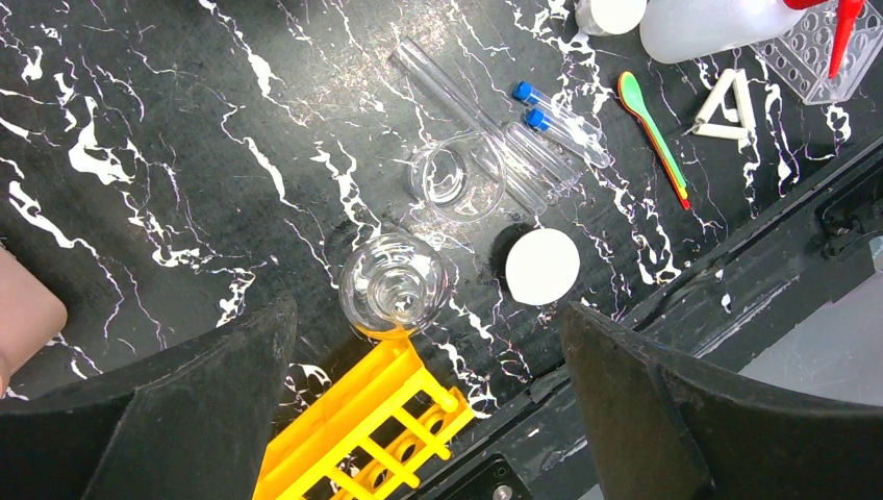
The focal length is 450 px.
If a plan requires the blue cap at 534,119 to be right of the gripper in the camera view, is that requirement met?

yes

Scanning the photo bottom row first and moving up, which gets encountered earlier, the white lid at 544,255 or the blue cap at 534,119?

the white lid

